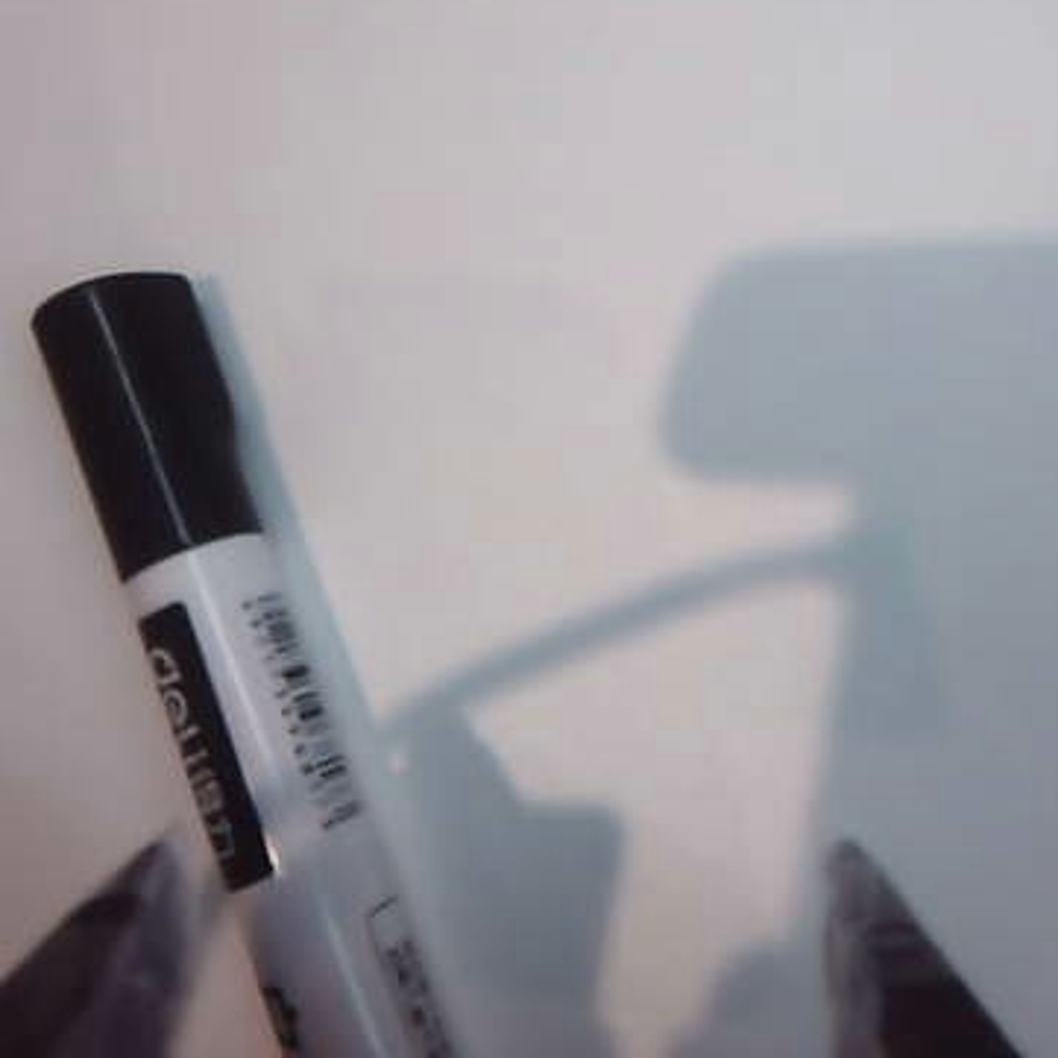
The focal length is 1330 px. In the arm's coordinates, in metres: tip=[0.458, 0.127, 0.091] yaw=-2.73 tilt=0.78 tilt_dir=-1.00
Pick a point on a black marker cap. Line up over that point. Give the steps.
Black marker cap: pixel (124, 341)
Going straight down, the gripper lands at: (600, 805)
Offset right in the picture ≈ -0.048 m
Offset up in the picture ≈ 0.045 m
Picture right, in the arm's axes = (cos(yaw), sin(yaw)) = (cos(-2.73), sin(-2.73)) = (-0.916, -0.400)
Picture up, in the arm's axes = (-sin(yaw), cos(yaw)) = (0.400, -0.916)
Move = offset right × picture right + offset up × picture up = -0.048 × (-0.916, -0.400) + 0.045 × (0.400, -0.916) = (0.062, -0.022) m
Target = tip + move = (0.458, 0.127) + (0.062, -0.022) = (0.520, 0.105) m
Distance to move = √(0.062² + (-0.022)²) = 0.066 m
Lined up before the move (within 0.02 m)? 0.066 ≥ 0.02, so no
